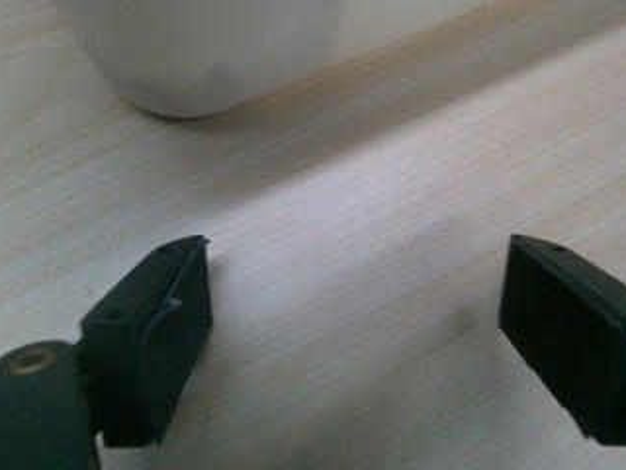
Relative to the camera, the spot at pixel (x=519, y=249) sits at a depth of 8.6 cm.
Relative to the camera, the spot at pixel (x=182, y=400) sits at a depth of 9.8 cm.
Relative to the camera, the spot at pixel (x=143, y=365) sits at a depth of 6.3 cm.
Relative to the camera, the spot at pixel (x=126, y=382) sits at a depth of 6.2 cm.
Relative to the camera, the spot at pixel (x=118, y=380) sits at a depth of 6.2 cm.
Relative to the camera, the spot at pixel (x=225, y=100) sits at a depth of 10.9 cm.
